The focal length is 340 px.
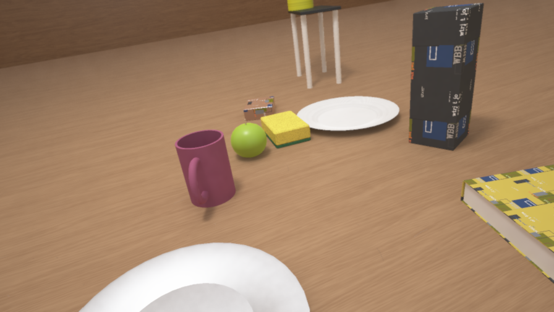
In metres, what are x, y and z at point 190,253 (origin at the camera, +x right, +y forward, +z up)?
(-0.093, 0.361, -0.105)

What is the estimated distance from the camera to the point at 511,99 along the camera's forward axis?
67.5 centimetres

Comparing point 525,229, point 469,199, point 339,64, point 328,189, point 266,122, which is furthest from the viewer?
point 339,64

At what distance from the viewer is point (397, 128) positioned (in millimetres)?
621

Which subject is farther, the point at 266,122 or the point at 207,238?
the point at 266,122

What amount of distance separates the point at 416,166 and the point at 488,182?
11.6 cm

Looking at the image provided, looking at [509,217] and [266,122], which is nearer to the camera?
[509,217]

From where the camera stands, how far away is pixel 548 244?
0.286m

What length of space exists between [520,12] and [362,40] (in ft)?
2.916

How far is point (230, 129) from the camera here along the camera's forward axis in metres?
0.742

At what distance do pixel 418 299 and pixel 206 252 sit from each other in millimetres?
211

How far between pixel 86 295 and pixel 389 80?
84.6 cm

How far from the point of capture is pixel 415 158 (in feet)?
1.676

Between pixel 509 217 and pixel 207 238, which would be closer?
pixel 509 217

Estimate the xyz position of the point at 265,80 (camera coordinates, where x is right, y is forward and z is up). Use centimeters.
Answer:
(-3.8, 112.7, 25.2)

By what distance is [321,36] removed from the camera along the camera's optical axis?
107.3cm

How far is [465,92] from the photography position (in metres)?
0.496

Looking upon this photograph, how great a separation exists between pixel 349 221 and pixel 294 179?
5.08 inches

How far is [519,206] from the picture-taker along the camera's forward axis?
0.335 meters

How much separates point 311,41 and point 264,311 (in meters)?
1.759

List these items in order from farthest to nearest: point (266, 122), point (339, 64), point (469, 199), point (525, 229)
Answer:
1. point (339, 64)
2. point (266, 122)
3. point (469, 199)
4. point (525, 229)

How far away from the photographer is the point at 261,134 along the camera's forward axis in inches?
22.48

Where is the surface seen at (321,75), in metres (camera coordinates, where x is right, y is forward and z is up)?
(0.143, 1.090, 0.262)
